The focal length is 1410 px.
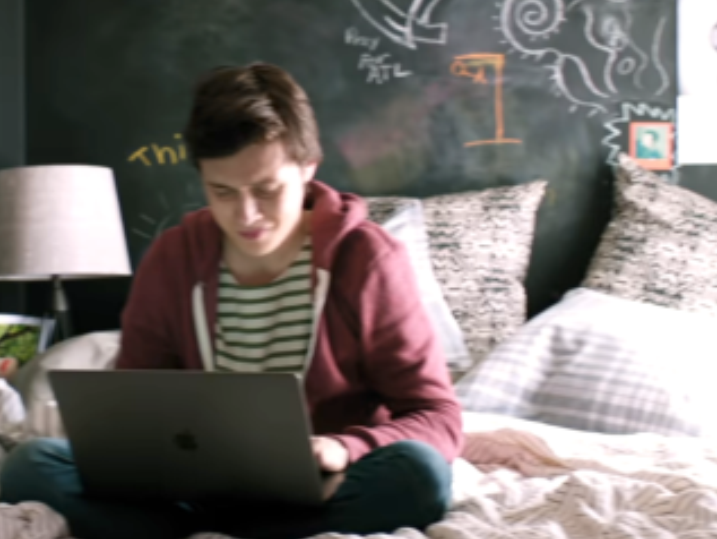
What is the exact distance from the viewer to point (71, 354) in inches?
122

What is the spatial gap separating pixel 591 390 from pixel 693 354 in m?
0.22

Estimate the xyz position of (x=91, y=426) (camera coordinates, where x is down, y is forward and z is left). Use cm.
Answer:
(20, 180, 34)

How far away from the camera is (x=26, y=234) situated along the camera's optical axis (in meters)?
3.40

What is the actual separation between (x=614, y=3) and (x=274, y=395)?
2.26 m

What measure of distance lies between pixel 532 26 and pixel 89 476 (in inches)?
85.4

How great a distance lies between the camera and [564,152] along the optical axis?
3664mm

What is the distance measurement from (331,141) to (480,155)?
0.38m

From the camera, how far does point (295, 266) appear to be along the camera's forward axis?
220cm

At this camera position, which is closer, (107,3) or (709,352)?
(709,352)

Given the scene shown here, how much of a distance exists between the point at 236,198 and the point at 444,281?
138 centimetres

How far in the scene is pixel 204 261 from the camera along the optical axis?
7.26 ft

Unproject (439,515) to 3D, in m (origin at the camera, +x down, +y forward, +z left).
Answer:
(0.32, 1.91, -0.10)

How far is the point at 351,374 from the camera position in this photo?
214 centimetres

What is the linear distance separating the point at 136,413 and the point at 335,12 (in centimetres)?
215

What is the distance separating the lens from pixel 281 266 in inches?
86.5

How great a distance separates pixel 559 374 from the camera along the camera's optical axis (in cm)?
289

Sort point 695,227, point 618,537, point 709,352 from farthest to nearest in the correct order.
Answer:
point 695,227
point 709,352
point 618,537

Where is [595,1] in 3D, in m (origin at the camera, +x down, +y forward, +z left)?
(-0.67, 3.65, -0.58)

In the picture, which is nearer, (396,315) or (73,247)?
(396,315)

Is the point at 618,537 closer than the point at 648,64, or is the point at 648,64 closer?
the point at 618,537

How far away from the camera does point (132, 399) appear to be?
1.75 metres

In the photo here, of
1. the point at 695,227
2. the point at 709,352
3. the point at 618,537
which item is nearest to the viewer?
the point at 618,537
